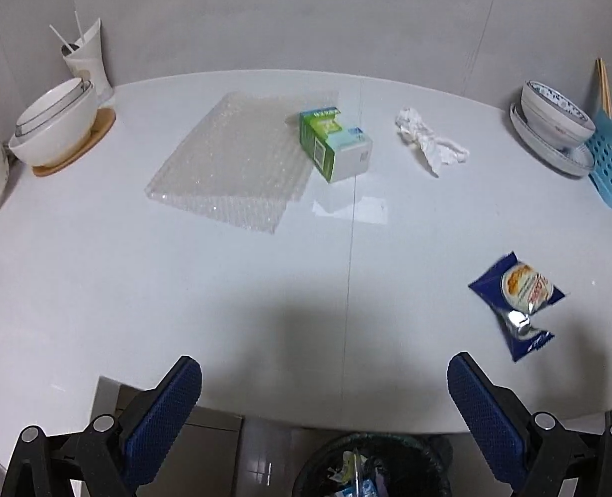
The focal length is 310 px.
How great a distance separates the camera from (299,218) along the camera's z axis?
0.298 m

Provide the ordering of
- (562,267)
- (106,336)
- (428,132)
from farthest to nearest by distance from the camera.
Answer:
(428,132) > (562,267) > (106,336)

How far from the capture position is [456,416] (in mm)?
190

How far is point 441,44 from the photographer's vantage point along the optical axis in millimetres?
410

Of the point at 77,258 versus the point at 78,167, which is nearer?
the point at 77,258

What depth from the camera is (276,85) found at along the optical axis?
47.0 centimetres

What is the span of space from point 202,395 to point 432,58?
0.589 metres

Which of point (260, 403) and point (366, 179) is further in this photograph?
point (366, 179)

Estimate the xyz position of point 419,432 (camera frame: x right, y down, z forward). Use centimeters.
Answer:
(8.3, 13.4, 18.6)

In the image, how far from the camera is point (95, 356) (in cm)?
21.5

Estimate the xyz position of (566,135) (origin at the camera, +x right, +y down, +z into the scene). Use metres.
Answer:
(0.412, -0.198, 0.337)

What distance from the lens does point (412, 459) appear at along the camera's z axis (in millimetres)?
465

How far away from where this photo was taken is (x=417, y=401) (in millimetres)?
199

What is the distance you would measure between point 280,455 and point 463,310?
2.803 ft

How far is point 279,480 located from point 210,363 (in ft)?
2.733

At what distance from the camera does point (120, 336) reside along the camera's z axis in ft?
0.745

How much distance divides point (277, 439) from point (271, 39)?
105.2cm
